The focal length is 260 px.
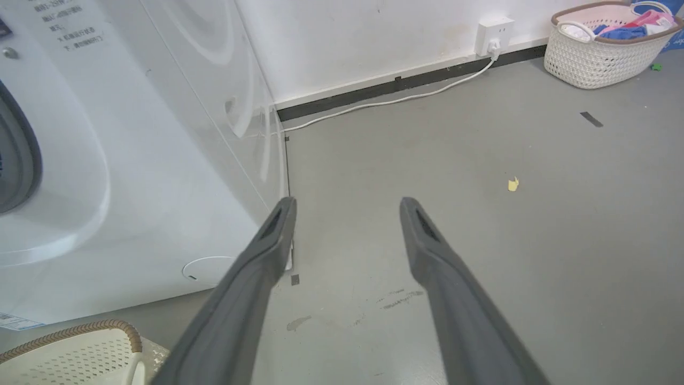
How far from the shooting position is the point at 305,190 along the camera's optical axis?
66.3 cm

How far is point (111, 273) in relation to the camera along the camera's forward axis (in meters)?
0.40

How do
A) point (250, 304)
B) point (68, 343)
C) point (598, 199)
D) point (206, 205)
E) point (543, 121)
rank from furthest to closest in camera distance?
1. point (543, 121)
2. point (598, 199)
3. point (68, 343)
4. point (206, 205)
5. point (250, 304)

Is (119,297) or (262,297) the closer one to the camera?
(262,297)

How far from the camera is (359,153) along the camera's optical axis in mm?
710

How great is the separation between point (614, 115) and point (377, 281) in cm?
75.5

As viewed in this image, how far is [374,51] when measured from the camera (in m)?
0.74

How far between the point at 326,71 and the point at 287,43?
0.436 feet

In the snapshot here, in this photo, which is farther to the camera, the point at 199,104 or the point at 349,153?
the point at 349,153

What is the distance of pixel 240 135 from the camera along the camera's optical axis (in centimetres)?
39.0

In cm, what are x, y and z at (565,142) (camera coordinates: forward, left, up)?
(62.0, -54.8, 11.4)

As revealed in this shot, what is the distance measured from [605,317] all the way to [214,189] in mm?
610

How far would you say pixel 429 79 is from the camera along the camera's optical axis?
32.32 inches

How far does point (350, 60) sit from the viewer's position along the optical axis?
752 millimetres

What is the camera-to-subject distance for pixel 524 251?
48.1 centimetres

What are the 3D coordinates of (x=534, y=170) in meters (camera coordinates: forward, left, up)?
(0.586, -0.442, 0.043)

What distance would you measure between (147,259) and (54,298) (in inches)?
8.84

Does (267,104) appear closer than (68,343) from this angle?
No

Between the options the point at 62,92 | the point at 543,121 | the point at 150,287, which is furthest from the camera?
the point at 543,121

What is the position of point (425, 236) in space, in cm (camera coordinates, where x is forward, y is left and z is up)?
(9.1, -3.0, -1.6)

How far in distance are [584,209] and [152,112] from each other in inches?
28.40

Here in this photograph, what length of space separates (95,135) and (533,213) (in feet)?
2.26

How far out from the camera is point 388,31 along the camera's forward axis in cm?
71.1
